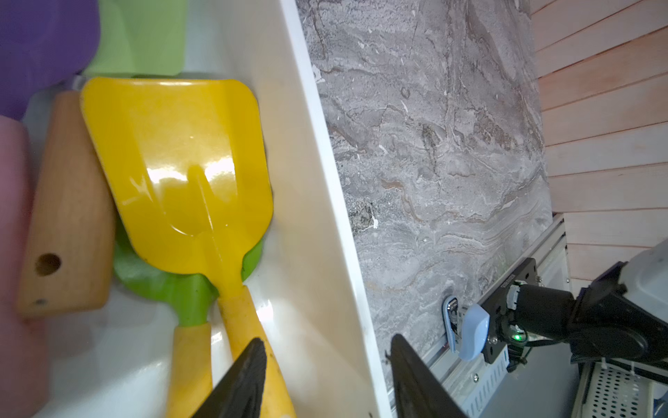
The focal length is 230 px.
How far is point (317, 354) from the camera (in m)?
0.14
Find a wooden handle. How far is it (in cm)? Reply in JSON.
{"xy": [66, 275], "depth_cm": 8.0}
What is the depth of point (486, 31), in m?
0.34
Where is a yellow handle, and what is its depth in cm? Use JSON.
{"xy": [191, 385], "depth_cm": 11.1}
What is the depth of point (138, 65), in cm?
10.4
